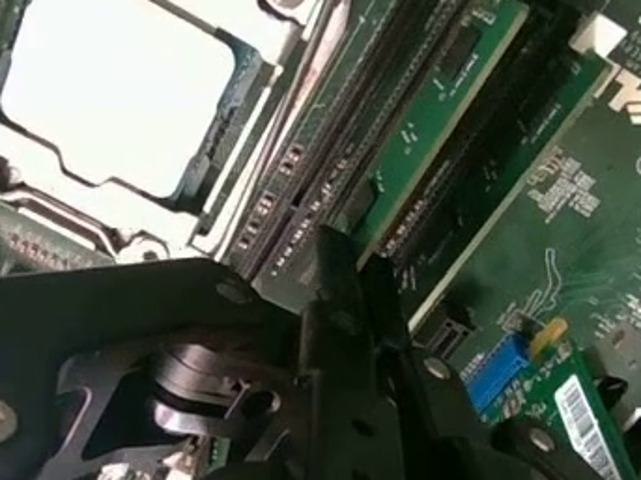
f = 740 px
Prompt: Given the point at x=342, y=361 and the point at x=221, y=4, return the one farther from the camera.
a. the point at x=221, y=4 b. the point at x=342, y=361
Response: a

Prompt: Tell me the depth offset from the point at x=311, y=337 to the point at x=369, y=77.
a. 2.1 cm b. 4.1 cm
Response: b

Prompt: Is the point at x=200, y=357 in front of the point at x=228, y=68, as seen from the camera?
a. Yes b. No
Response: a

Prompt: So how far away from us is the point at x=492, y=144 in this picture?
a. 8.4 cm b. 16.1 cm c. 4.4 cm
Response: b

Prompt: Calculate the distance from the point at x=492, y=144 to the point at x=311, y=337.
a. 6.6 cm b. 4.4 cm
Response: a

